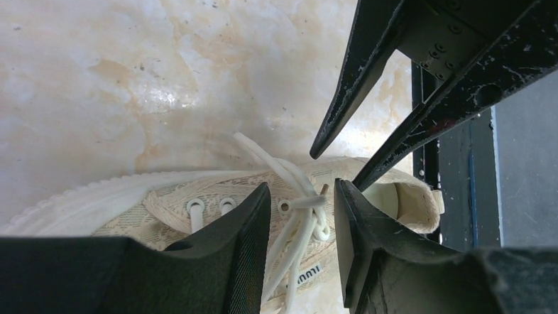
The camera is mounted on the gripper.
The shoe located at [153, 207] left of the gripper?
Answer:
Yes.
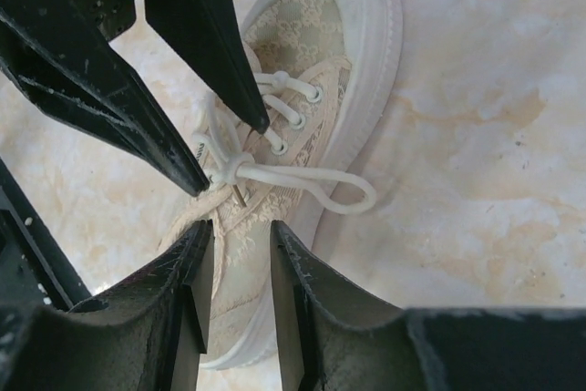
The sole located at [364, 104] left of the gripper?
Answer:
No.
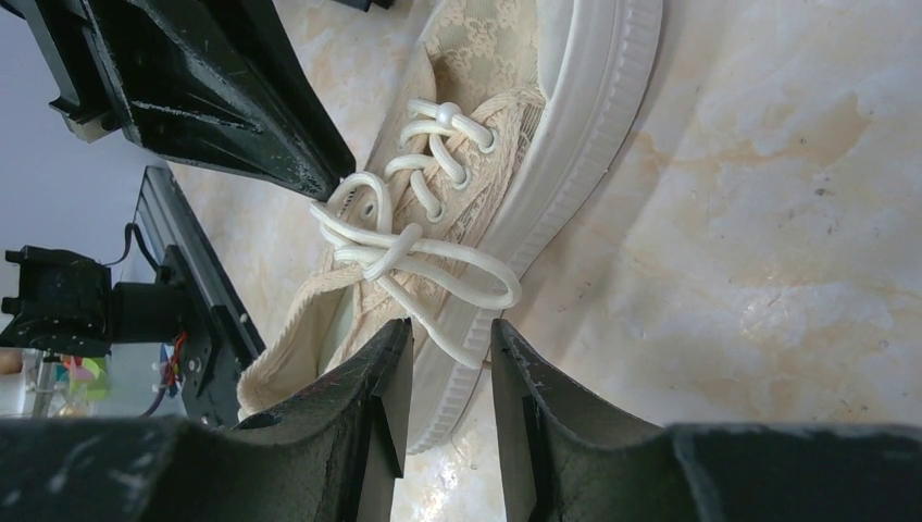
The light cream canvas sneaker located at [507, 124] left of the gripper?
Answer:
No.
